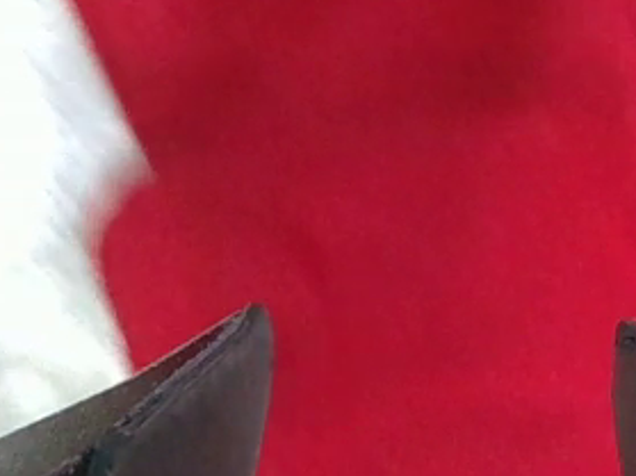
Give the depth of the spot at (261, 342) relative to the camera. [metres] A rough figure will do. Number only.
Answer: 0.15
What's the 3D distance the spot at (110, 408) to the spot at (178, 388) in metres? A rough figure will do. Number only.
Answer: 0.01
I want the one farther from the camera, the spot at (110, 26) or the spot at (178, 388).
Answer: spot at (110, 26)
Depth of the spot at (167, 208) from the viewer in metres? A rough figure will do. Number only.
Answer: 0.23
Please determine whether the spot at (586, 447) is closer to the camera than the spot at (110, 408).
Answer: No
How far does the spot at (347, 238) lie from the point of view of this shot in metres? A rough figure will do. Number only.
Answer: 0.24
